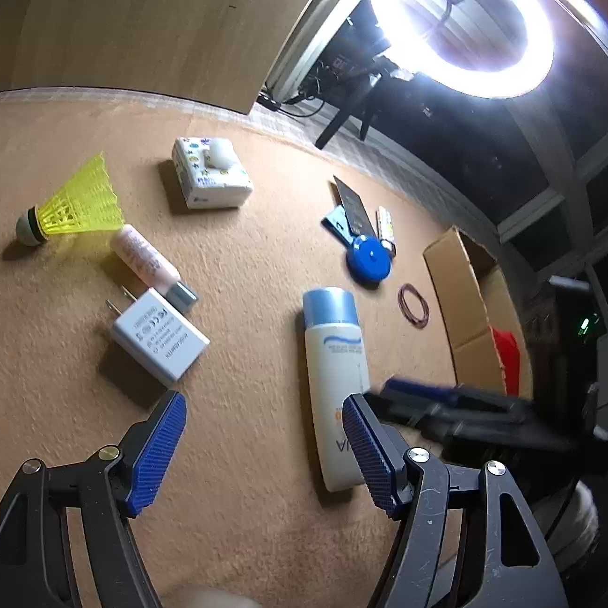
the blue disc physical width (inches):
2
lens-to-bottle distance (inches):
7
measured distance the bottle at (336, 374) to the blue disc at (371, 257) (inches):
6
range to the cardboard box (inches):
11
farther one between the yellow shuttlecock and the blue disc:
blue disc
